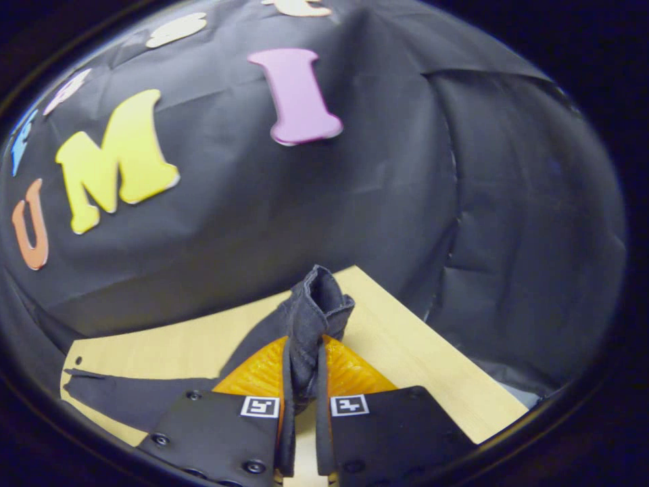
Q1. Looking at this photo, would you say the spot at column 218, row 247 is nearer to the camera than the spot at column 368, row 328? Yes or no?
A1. no

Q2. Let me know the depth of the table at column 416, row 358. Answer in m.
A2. 0.276 metres

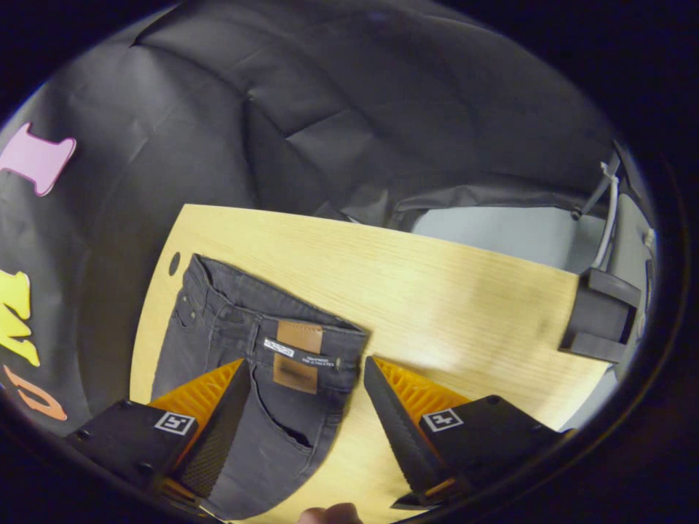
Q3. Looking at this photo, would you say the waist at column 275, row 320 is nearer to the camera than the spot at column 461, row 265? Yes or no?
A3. no

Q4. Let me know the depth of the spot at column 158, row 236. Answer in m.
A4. 0.444 metres

